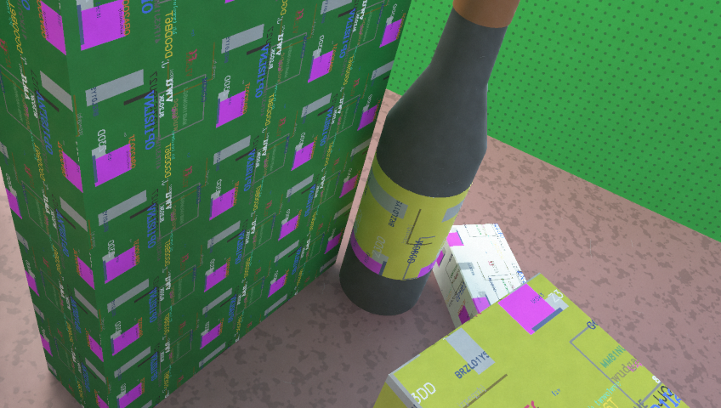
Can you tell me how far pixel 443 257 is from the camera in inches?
18.07

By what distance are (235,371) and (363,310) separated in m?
0.097

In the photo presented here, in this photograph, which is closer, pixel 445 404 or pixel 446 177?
pixel 445 404

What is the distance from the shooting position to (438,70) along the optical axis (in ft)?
1.073

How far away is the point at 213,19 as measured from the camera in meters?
0.216

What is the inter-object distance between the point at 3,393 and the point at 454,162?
0.898 ft

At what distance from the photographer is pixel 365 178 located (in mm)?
535

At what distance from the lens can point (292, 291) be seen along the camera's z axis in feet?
1.399

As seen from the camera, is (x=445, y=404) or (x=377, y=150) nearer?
(x=445, y=404)

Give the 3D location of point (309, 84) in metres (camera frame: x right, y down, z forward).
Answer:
(-0.023, -0.054, 0.290)

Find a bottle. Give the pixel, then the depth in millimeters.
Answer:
[425, 163], 344 millimeters

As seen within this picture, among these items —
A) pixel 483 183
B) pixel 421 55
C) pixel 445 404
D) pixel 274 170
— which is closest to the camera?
pixel 445 404

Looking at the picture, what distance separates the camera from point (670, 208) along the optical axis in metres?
0.644

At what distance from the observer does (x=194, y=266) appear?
303 mm

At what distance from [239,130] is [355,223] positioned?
162mm

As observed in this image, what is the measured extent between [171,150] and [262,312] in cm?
18.9

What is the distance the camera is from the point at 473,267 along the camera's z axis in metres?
0.439

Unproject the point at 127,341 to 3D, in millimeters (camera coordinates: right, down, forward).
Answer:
(-107, 63, 295)
